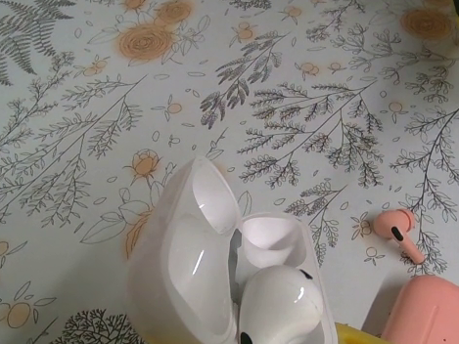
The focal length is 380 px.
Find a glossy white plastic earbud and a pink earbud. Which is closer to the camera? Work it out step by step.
Glossy white plastic earbud: at (281, 308), depth ≈ 6.5 cm
Pink earbud: at (392, 225), depth ≈ 19.6 cm
Depths: 6.5 < 19.6
Closer: glossy white plastic earbud
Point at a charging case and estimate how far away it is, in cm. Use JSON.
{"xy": [197, 254], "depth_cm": 7.1}
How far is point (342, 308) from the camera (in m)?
0.19
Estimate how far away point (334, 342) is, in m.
0.07
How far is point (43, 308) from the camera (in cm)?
19.1
